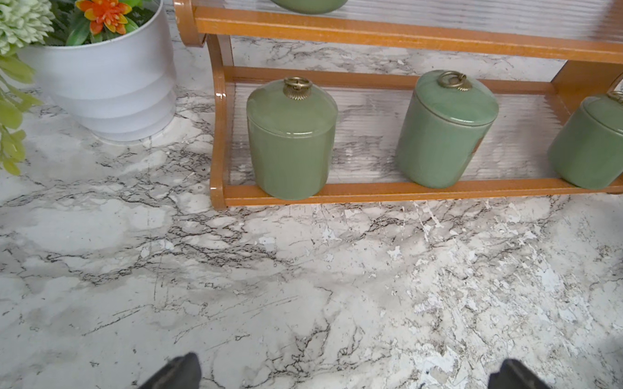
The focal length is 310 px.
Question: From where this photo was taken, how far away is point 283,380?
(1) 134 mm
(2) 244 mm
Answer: (2)

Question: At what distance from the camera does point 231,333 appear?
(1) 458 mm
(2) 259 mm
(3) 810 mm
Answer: (2)

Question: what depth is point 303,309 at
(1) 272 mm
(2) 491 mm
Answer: (1)

